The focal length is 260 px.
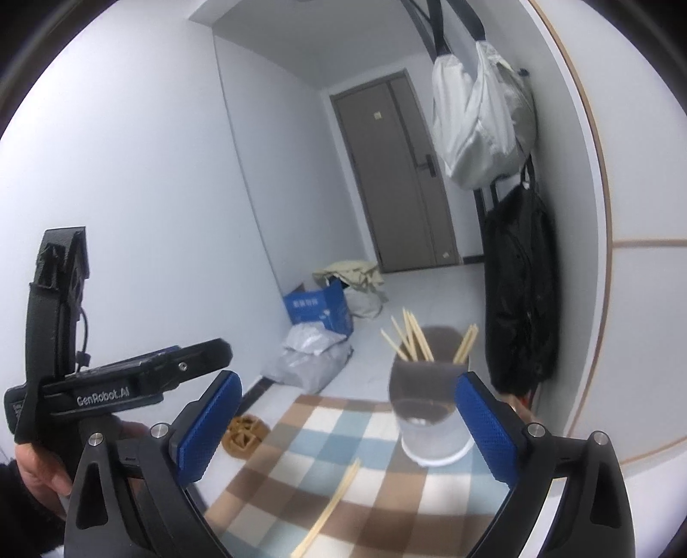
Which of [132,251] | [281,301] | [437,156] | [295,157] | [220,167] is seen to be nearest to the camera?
[132,251]

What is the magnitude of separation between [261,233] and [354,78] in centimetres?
202.1

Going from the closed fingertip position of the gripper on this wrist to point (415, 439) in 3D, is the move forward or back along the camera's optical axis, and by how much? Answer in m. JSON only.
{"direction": "forward", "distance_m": 0.172}

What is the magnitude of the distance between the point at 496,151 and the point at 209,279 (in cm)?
119.9

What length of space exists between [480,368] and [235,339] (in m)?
1.162

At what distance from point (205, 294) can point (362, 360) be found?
2.836 feet

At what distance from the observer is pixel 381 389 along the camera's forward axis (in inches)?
44.37

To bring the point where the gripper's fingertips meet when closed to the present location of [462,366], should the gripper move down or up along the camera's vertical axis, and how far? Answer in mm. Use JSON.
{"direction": "down", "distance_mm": 49}

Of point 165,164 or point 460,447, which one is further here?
point 165,164

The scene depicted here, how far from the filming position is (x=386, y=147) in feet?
7.391

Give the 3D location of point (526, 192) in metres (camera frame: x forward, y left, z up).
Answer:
(0.414, -0.356, 0.210)

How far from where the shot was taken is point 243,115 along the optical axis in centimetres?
130.6

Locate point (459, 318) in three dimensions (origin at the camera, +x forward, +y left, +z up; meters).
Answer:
(1.504, -0.665, -0.133)

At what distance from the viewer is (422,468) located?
0.314 meters

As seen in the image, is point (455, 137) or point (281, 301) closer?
point (455, 137)

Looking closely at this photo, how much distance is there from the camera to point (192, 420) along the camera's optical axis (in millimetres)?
73

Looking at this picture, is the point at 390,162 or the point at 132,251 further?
the point at 390,162

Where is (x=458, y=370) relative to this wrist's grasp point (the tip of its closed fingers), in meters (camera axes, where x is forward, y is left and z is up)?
(0.169, -0.134, -0.054)

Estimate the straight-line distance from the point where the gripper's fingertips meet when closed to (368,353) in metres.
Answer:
1.352

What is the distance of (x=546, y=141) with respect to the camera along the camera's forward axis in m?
0.301

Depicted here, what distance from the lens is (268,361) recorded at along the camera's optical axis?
1.390 m

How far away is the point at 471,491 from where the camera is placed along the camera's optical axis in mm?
248

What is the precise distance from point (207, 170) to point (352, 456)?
1367mm

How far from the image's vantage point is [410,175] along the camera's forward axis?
90.26 inches

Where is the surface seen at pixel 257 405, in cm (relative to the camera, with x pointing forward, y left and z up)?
(120.3, 46.0, -55.0)

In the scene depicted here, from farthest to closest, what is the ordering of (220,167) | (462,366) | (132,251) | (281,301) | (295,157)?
(295,157) → (281,301) → (220,167) → (132,251) → (462,366)

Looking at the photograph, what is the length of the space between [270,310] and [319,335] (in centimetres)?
31.3
